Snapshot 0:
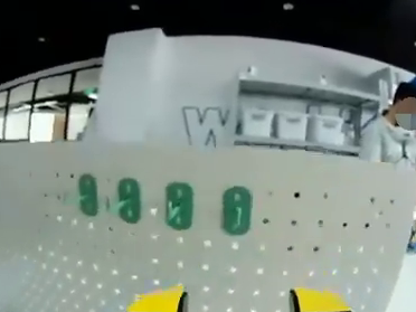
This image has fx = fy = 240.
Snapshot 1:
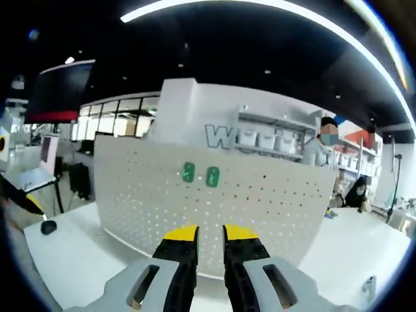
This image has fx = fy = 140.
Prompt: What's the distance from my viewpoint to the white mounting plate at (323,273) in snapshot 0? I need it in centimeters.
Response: 19.3

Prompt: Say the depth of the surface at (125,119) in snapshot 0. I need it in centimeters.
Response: 264.6

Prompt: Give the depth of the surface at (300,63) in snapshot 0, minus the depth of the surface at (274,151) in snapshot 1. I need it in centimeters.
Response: 54.4

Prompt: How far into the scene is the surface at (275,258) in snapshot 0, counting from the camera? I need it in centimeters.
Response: 20.0

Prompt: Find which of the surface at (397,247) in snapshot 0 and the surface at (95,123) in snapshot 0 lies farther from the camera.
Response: surface at (95,123) in snapshot 0

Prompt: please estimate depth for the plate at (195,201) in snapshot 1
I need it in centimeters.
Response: 29.3

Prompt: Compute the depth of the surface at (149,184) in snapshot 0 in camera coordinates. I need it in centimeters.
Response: 21.7

